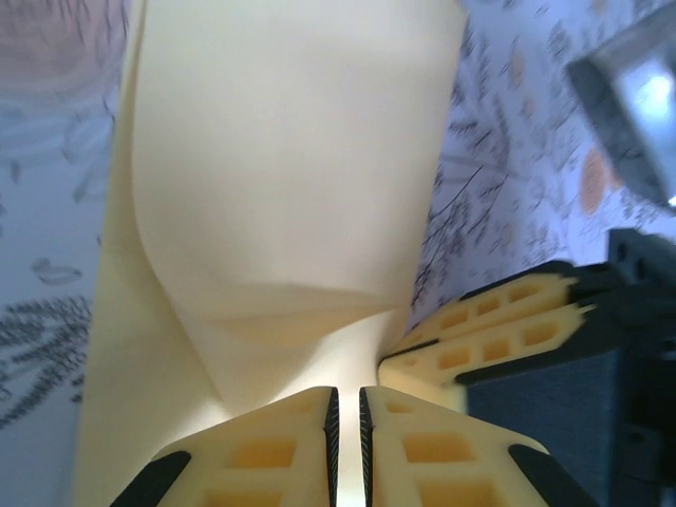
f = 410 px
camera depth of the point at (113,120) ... 7.7 centimeters
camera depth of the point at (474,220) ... 16.1 centimeters
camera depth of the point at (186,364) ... 9.4 centimeters
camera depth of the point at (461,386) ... 10.2 centimeters
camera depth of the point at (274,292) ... 10.6 centimeters
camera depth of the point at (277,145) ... 10.0 centimeters
